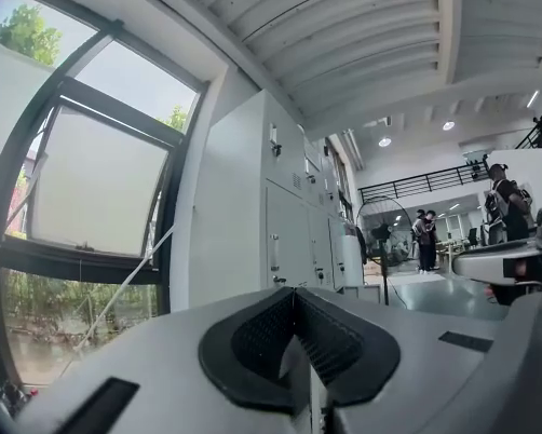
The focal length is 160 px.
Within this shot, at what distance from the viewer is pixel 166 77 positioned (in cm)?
99.0

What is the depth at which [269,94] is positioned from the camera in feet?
2.071

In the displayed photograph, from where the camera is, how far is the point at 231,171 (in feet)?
1.997

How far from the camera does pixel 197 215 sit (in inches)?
28.39

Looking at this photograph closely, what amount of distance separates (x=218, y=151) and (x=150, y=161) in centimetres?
61.6

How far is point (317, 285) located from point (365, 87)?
2.139 m

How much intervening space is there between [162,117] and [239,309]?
4.708ft

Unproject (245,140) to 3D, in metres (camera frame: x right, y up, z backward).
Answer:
(-0.104, 0.295, -0.597)

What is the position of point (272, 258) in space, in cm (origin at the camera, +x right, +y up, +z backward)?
(0.4, -12.7, -49.1)

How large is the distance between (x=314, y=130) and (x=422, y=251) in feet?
13.142

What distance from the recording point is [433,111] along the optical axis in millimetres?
3103

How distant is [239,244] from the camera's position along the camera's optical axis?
0.505m

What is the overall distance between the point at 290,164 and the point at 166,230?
775 mm

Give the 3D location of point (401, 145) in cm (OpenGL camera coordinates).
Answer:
(486.7, 270.4, -463.1)

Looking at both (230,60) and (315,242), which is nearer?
(315,242)

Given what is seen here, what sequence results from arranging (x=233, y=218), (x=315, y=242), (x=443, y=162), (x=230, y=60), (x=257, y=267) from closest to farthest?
(x=257, y=267)
(x=233, y=218)
(x=315, y=242)
(x=230, y=60)
(x=443, y=162)

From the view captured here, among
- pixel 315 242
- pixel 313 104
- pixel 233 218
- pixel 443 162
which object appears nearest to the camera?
pixel 233 218

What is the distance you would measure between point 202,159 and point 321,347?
921mm

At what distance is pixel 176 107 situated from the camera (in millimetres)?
1073

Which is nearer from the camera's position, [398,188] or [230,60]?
[230,60]

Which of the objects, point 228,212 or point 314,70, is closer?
point 228,212

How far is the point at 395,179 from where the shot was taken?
4.896 meters

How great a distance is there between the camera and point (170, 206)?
90.7 cm
